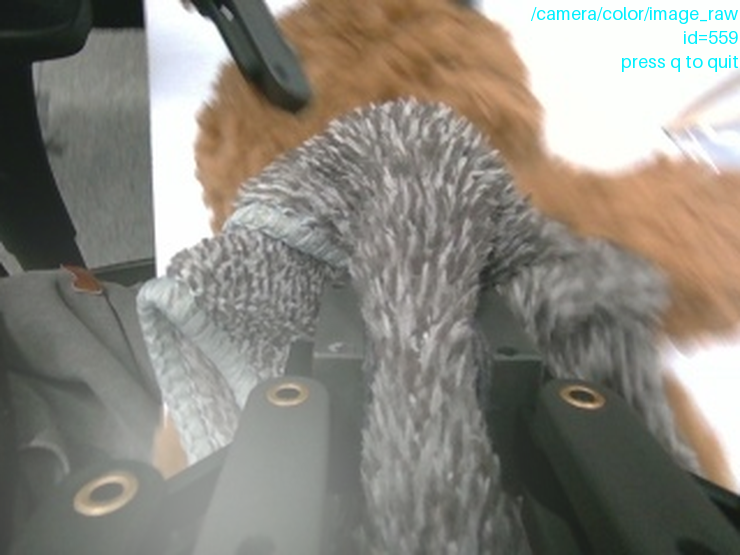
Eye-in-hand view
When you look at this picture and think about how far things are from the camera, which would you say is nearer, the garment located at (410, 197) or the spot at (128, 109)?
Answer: The garment located at (410, 197)
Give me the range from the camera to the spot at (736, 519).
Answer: About 0.060 m
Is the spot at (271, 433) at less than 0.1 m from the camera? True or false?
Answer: True
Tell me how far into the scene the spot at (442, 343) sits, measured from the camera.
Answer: About 0.078 m
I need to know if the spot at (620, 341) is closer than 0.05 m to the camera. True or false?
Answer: False
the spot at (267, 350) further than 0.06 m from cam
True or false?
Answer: True
